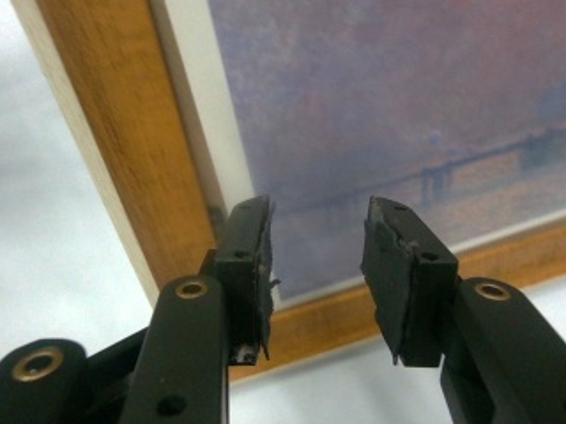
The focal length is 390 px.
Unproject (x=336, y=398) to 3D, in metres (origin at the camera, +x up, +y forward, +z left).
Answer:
(-0.084, 0.172, -0.024)

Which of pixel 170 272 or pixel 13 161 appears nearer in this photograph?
pixel 170 272

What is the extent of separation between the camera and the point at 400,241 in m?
0.086

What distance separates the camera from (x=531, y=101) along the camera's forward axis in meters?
0.144

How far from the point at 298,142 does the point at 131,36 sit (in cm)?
4.8

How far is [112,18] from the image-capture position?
75 mm

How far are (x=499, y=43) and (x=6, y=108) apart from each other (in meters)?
0.316

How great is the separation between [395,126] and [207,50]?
0.074 m

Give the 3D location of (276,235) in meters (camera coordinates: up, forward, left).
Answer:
(-0.008, 0.130, 0.002)

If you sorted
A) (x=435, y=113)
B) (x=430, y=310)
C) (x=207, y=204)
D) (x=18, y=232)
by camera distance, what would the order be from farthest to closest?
(x=18, y=232), (x=435, y=113), (x=207, y=204), (x=430, y=310)

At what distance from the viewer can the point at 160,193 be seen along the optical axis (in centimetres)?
9.4

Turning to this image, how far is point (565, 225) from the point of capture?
179 mm

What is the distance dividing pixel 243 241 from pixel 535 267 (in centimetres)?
16.5

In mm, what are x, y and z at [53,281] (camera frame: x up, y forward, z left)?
(-37, 203, 123)

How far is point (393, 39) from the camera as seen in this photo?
12.0 cm

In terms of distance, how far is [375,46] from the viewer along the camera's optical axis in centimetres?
11.9

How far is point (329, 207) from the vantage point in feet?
0.427

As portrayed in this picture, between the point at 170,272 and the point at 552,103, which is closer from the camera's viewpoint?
the point at 170,272

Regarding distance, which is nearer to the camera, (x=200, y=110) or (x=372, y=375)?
(x=200, y=110)

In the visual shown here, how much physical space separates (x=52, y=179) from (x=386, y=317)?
0.766 feet

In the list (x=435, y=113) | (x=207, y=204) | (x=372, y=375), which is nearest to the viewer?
(x=207, y=204)

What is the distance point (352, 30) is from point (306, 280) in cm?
9.0

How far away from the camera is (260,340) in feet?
0.266
